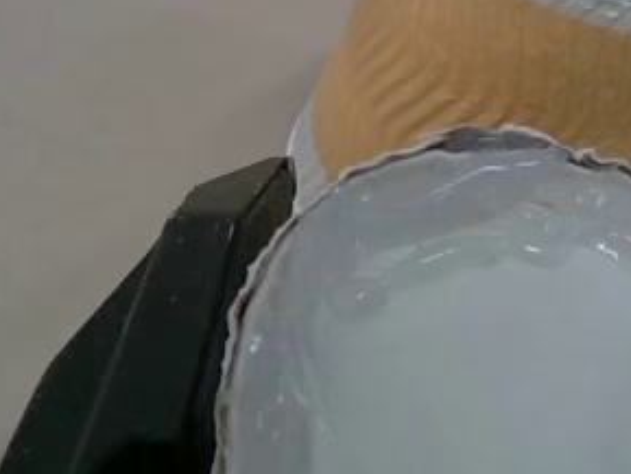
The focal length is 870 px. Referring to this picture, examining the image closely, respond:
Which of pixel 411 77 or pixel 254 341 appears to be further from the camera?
pixel 411 77

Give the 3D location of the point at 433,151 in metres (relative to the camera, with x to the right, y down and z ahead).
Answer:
(0.011, -0.008, 0.077)

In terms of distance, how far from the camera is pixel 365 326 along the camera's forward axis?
72mm

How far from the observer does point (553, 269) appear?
0.075 meters

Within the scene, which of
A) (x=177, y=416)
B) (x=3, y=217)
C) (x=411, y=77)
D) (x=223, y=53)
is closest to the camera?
(x=177, y=416)

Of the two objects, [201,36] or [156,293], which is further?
[201,36]

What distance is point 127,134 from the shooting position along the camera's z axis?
0.586ft

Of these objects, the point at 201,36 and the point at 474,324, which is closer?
the point at 474,324

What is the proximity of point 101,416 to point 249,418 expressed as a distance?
1.0 cm

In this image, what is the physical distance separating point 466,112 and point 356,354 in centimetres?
7.3

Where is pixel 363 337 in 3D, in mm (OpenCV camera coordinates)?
(4, 8, 71)

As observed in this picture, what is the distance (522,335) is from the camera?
7.3 centimetres

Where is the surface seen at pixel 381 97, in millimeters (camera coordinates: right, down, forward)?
(11, -24, 145)

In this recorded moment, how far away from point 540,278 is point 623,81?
65 millimetres

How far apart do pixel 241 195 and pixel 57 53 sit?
114 mm

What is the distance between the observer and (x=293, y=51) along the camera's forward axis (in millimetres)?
198

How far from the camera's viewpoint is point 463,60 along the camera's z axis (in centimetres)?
13.0

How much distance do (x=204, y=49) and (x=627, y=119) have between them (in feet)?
0.323

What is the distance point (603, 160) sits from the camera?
0.254 feet

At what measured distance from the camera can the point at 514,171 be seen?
0.250ft

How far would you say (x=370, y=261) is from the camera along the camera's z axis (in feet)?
0.244

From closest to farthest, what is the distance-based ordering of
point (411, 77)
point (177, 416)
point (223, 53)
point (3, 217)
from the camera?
point (177, 416), point (411, 77), point (3, 217), point (223, 53)
